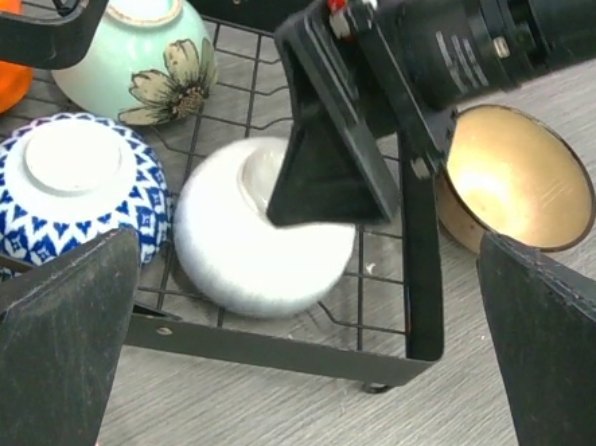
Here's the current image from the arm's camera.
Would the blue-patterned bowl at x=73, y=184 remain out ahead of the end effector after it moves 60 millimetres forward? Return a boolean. True
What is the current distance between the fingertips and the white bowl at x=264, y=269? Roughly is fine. ~183 millimetres
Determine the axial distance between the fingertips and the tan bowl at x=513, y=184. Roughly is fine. ~217 millimetres
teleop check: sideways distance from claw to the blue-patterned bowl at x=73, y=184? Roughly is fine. Left by 127 millimetres
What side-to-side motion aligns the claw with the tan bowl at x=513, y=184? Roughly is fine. Right by 164 millimetres
